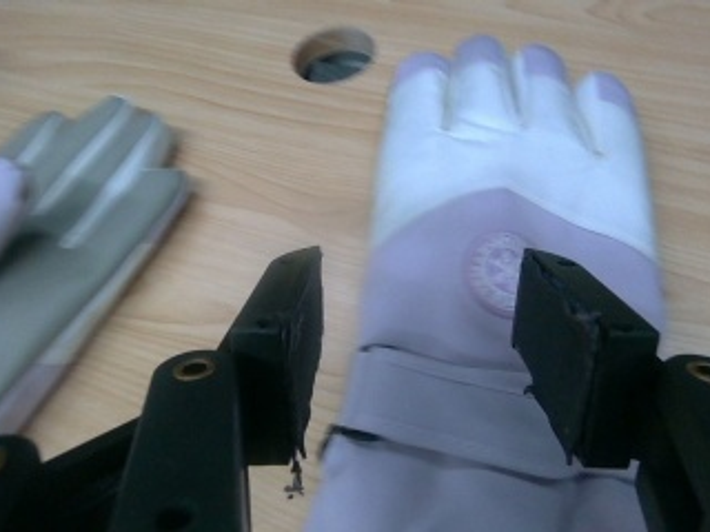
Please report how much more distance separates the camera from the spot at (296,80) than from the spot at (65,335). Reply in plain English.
It's 7.9 centimeters deeper.

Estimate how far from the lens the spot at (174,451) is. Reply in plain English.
Close to 5.5 centimeters.

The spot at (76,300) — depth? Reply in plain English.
Around 20.1 centimeters.

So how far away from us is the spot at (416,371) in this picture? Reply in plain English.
About 15.0 centimeters.

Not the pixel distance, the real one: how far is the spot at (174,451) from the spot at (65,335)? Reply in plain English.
Around 17.2 centimeters.

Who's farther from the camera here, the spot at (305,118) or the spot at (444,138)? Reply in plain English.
I'd go with the spot at (305,118).

